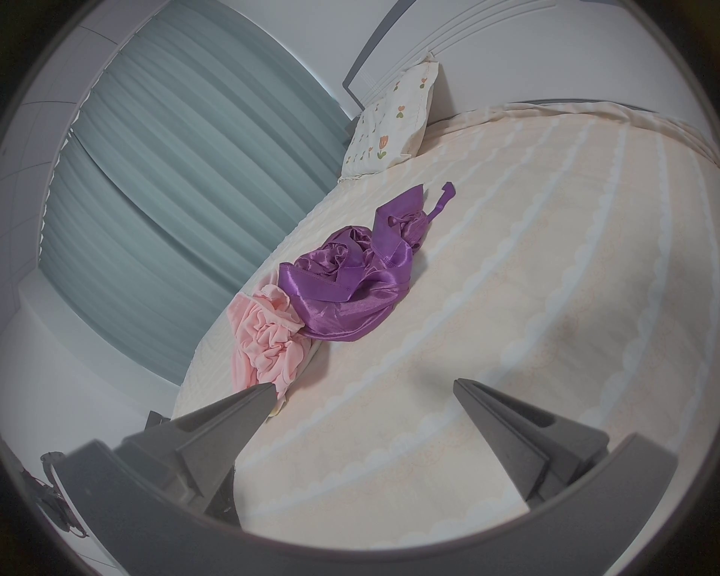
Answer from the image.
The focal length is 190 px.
Q: Depth of the spot at pixel 420,411 from the viewer (cm)?
A: 14
Q: Depth of the spot at pixel 212,207 from the viewer (cm)?
A: 113
Q: Depth of the spot at pixel 200,159 from the viewer (cm)?
A: 94
Q: Depth of the spot at pixel 381,347 from the viewer (cm)?
A: 21
Q: Depth of the spot at pixel 481,151 from the viewer (cm)?
A: 31
Q: Depth of the spot at pixel 321,135 from the viewer (cm)?
A: 116
Q: From this vantage point, how far off is the spot at pixel 393,156 (cm)?
A: 49
